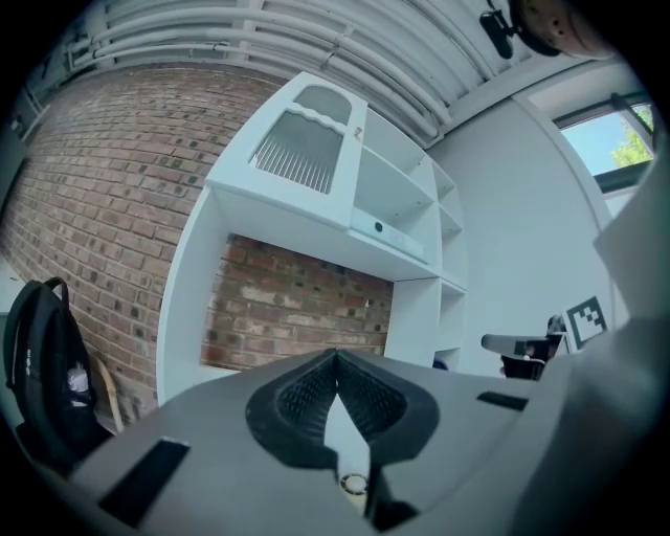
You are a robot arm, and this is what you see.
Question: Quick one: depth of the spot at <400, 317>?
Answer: 63.3 centimeters, roughly.

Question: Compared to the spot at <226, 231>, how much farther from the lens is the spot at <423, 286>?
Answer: Looks like 13.8 centimeters.

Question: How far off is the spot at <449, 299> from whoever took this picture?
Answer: Estimated at 68.1 centimeters.

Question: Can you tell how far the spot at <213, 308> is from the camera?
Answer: Roughly 46.5 centimeters from the viewpoint.

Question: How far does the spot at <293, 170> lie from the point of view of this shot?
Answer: That's 31.0 centimeters.

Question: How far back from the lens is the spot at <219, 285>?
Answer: About 48.5 centimeters from the camera.

